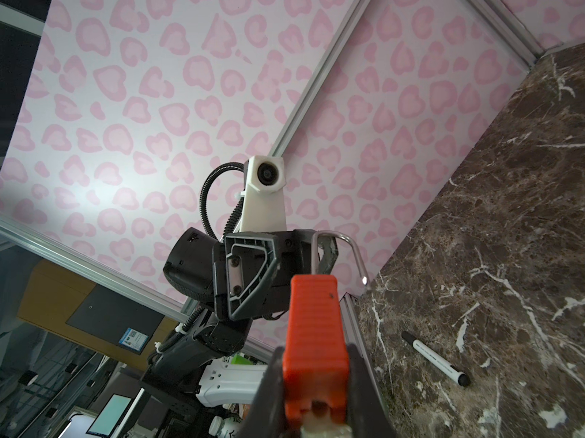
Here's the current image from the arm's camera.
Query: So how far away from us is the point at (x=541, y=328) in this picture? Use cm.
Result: Approximately 27.2 centimetres
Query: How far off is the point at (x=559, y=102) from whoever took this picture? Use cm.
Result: Approximately 39.9 centimetres
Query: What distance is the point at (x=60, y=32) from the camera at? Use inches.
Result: Approximately 22.8 inches
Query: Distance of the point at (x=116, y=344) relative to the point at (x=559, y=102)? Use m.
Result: Approximately 1.248 metres
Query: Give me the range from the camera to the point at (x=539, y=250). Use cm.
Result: Approximately 31.5 centimetres
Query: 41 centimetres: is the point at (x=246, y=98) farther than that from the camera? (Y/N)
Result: Y
